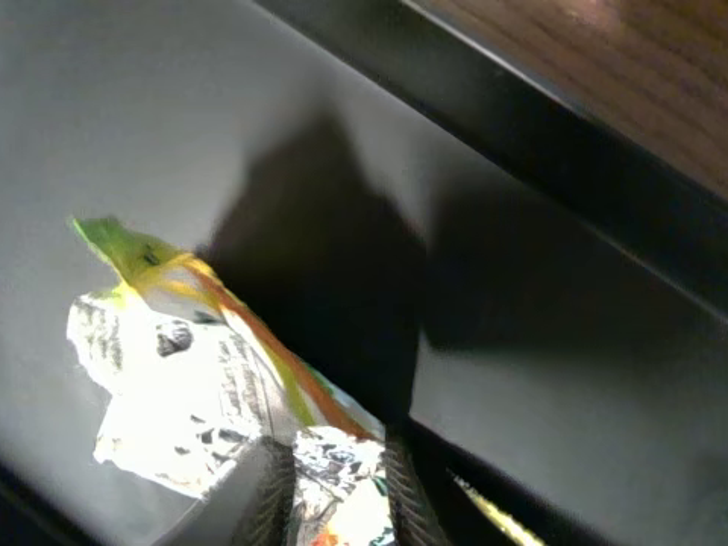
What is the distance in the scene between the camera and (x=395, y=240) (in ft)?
0.369

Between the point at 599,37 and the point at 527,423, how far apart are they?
0.083 m

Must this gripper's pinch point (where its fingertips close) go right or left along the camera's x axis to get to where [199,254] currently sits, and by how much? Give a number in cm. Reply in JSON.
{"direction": "left", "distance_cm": 3.4}

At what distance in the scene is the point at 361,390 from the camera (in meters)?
0.121

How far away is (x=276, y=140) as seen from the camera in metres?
0.113

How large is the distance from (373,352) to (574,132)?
0.068 meters

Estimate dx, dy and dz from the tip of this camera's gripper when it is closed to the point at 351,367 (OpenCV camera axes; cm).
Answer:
(0.4, -1.1, 2.6)

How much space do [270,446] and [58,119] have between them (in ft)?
0.328

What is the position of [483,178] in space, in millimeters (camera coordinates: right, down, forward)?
(25, -20, 107)

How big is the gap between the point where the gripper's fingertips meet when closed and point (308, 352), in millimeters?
31

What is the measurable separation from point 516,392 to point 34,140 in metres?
0.137

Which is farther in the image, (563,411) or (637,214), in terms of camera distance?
(563,411)

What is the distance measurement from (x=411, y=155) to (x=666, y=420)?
0.261 ft

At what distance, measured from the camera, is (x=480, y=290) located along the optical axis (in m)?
0.111

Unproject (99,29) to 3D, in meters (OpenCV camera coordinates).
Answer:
(-0.064, -0.059, 0.115)

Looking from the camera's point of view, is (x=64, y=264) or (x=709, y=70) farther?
(x=64, y=264)

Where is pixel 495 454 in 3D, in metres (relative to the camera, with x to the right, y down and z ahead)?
(0.031, 0.043, 0.118)

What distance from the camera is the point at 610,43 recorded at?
99 mm

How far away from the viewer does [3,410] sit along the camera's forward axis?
144 millimetres

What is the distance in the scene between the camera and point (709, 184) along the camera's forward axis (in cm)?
10.1

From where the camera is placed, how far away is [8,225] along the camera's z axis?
0.428ft

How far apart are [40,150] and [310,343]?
0.088 m

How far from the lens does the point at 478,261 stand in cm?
11.0

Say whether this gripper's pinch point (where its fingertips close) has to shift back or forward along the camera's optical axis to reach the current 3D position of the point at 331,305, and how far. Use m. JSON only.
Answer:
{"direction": "forward", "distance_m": 0.023}
